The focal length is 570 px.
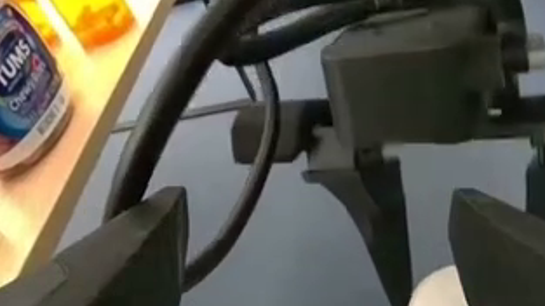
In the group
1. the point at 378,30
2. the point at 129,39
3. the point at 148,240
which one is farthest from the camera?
the point at 129,39

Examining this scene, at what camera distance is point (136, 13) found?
355 mm

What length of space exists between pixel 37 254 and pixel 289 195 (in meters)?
0.205

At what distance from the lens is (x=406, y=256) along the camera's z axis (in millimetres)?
259

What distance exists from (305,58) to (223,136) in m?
0.109

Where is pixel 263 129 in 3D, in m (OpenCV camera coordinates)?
(-0.004, -0.011, 0.246)

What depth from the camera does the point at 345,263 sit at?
350 mm

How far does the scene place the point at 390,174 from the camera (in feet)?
0.854

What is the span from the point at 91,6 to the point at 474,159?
0.854 feet

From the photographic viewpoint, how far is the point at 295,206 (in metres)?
0.397

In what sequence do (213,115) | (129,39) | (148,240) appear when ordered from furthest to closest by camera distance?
1. (213,115)
2. (129,39)
3. (148,240)

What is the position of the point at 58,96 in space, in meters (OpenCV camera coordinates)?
(-0.107, -0.029, 0.280)

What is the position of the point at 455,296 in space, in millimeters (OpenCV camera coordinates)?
(77, 60, 241)

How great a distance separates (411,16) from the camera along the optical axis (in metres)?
0.184

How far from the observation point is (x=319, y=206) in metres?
0.390

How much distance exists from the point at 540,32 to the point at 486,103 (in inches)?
12.14

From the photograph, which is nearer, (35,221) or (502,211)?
(502,211)

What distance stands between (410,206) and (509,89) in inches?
6.59

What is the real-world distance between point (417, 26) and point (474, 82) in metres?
0.025

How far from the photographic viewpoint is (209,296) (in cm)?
36.9

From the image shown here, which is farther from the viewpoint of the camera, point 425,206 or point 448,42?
point 425,206

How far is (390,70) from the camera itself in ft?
0.550

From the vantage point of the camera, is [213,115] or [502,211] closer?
[502,211]
